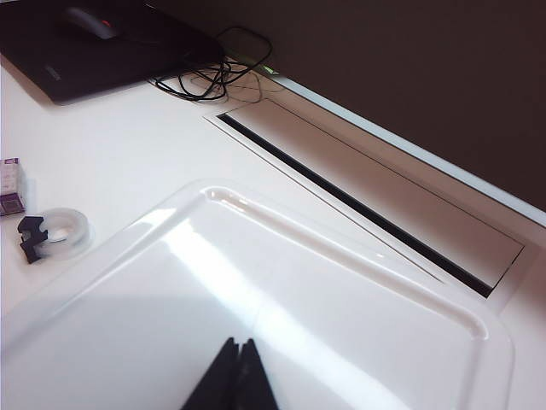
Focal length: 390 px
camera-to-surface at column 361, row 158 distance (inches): 18.5
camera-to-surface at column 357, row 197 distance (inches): 16.3
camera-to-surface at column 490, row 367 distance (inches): 11.3
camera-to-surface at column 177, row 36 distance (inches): 25.1
